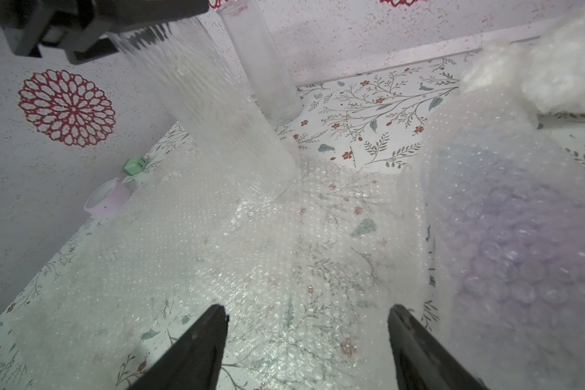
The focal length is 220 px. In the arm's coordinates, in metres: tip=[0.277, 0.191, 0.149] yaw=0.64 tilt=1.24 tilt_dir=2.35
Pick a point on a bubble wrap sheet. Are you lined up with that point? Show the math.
Bubble wrap sheet: at (306, 264)
Spot straight below the gripper: (367, 367)
Offset right in the image ≈ -0.055 m
Offset up in the image ≈ 0.094 m
Image right, in the arm's axes = (cos(yaw), sin(yaw)) = (cos(0.64), sin(0.64)) = (0.802, 0.597)
Image up, in the arm's axes = (-sin(yaw), cos(yaw)) = (-0.597, 0.802)
Move = offset right × image right + offset up × image up = -0.055 × (0.802, 0.597) + 0.094 × (-0.597, 0.802) = (-0.100, 0.043) m
Target = tip + move = (0.277, 0.191) + (-0.100, 0.043) = (0.177, 0.234) m
Distance to move = √((-0.100)² + 0.043²) = 0.109 m
Lined up (within 0.02 m)? 0.109 ≥ 0.02, so no
